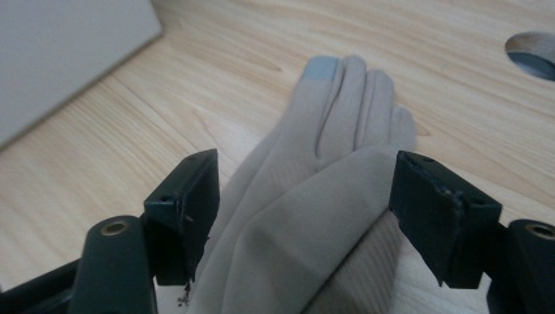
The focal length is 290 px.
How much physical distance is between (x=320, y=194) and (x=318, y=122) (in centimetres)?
5.1

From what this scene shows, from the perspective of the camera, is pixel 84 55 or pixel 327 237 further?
pixel 84 55

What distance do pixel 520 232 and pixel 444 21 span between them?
202 millimetres

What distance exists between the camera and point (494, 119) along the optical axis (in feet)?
0.529

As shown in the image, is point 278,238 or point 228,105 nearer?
point 278,238

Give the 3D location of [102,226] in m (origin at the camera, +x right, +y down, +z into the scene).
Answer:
(-0.040, 0.016, 0.064)

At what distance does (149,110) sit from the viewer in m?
0.175

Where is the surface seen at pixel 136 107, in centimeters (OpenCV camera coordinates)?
(-8.7, -3.0, 17.7)

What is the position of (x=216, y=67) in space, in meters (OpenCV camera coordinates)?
(-0.041, -0.061, 0.193)

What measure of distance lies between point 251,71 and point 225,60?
0.072 feet

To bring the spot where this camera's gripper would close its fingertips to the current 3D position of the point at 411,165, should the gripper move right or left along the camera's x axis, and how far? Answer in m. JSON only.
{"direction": "right", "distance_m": 0.032}

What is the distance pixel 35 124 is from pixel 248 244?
0.161 meters

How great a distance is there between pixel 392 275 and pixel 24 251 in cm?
16.3

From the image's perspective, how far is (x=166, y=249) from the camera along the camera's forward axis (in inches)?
2.71

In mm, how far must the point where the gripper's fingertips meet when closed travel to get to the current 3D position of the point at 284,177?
17

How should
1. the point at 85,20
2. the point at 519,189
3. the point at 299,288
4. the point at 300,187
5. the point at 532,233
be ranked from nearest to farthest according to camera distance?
the point at 532,233, the point at 299,288, the point at 300,187, the point at 519,189, the point at 85,20

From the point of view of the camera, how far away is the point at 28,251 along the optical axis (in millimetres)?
133

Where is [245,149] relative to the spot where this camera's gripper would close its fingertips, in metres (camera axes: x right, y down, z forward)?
(-0.026, -0.010, 0.045)

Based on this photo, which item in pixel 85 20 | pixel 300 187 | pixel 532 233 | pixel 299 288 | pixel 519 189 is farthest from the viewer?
pixel 85 20

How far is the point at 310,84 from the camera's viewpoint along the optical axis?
0.167m

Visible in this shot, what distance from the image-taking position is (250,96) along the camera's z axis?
17.8 centimetres

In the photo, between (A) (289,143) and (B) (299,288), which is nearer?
(B) (299,288)

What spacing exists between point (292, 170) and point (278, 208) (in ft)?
0.086

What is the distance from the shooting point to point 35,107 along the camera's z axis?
0.548 ft

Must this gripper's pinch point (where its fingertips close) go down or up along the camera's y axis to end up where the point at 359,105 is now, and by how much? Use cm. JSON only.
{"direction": "up", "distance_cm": 3.6}

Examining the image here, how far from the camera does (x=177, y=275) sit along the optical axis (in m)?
0.071

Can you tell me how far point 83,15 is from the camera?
0.536 feet
